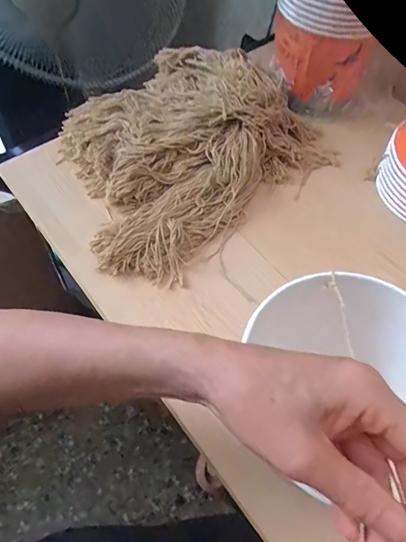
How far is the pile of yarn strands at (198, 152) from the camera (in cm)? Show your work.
Edges: (98, 266), (303, 119)
Real size ~ 34.5 cm
Apparent size = sqrt((303 - 98)**2 + (266 - 119)**2) = 252 px
Focal length ~ 390 px
Distance = focal length * real size / apparent size = 390 * 34.5 / 252 = 53.4 cm
